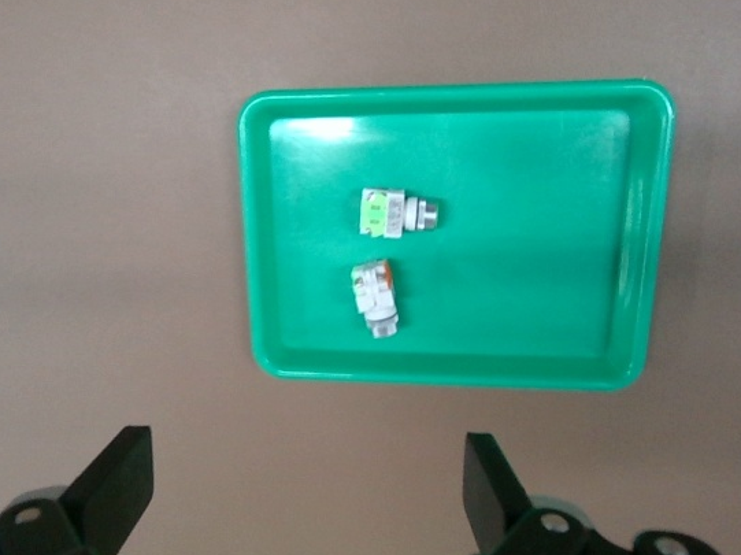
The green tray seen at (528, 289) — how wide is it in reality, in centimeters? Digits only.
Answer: 33.8
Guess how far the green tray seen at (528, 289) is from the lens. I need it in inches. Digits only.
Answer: 18.2
